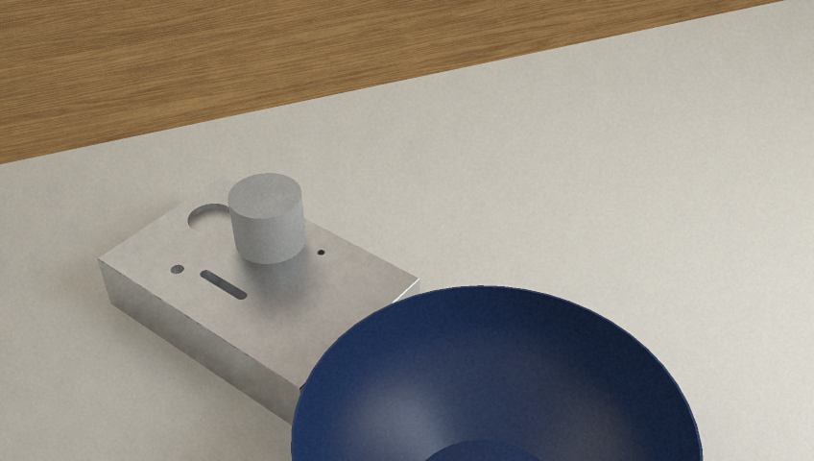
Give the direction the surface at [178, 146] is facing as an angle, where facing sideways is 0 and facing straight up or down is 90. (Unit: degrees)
90

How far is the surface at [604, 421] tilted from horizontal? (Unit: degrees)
46

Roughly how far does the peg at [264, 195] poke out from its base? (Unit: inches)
1.2

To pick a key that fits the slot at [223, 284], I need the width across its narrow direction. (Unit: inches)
0.2

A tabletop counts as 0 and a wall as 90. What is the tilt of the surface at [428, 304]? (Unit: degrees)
86

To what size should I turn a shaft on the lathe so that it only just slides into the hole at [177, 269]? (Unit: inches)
0.3

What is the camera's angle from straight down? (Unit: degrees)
49

